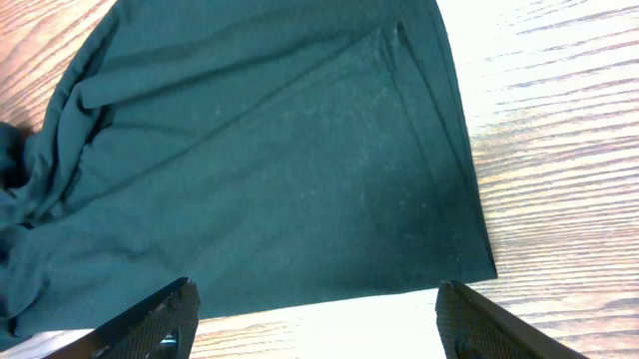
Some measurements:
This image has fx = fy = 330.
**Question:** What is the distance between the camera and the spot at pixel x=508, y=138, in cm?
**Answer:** Estimated at 19.4 cm.

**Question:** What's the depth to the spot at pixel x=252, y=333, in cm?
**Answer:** Around 28.0 cm.

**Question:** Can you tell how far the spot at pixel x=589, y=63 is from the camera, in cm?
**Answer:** Its depth is about 17.5 cm.

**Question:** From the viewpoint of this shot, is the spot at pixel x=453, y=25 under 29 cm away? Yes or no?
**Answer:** Yes

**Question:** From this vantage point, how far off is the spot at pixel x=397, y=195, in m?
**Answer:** It's 0.220 m away.

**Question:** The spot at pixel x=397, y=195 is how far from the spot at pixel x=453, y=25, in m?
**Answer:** roughly 0.110 m

